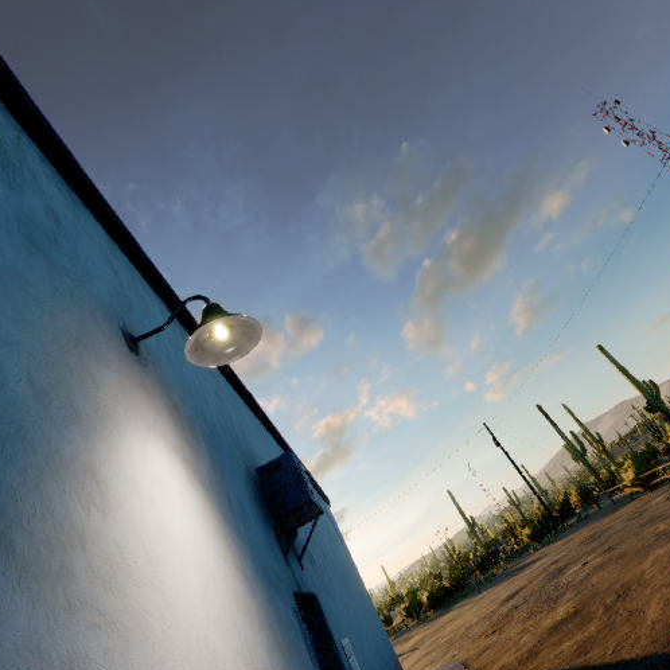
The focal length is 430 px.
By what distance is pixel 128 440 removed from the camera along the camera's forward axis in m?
2.07

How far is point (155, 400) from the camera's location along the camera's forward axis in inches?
105

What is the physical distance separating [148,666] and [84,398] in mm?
969

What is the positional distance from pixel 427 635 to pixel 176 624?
24.4 metres

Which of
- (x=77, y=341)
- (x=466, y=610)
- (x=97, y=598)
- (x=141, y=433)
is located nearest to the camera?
(x=97, y=598)

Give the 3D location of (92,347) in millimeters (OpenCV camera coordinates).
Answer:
(-1148, 52, 2152)

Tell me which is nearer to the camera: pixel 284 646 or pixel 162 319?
pixel 284 646

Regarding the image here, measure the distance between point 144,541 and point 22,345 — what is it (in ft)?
2.84

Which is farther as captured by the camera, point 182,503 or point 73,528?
point 182,503

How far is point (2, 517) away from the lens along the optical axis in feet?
3.82

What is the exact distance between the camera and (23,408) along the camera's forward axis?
144 centimetres

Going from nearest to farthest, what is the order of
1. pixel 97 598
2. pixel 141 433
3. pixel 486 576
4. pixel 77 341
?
1. pixel 97 598
2. pixel 77 341
3. pixel 141 433
4. pixel 486 576

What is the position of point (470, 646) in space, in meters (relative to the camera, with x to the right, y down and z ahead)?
(3.68, 8.33, 11.90)

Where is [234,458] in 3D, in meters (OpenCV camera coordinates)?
(-0.88, 1.09, 4.02)

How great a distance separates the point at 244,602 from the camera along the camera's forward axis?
254 cm

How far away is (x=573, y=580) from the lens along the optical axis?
36.2 ft

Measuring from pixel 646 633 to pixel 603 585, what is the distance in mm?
3978

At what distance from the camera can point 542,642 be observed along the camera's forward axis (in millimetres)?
7923

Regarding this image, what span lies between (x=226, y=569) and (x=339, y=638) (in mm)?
3099

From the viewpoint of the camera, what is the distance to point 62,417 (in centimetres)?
163

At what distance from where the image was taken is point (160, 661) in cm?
153

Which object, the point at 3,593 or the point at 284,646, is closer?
the point at 3,593

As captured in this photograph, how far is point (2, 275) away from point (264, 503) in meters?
3.28
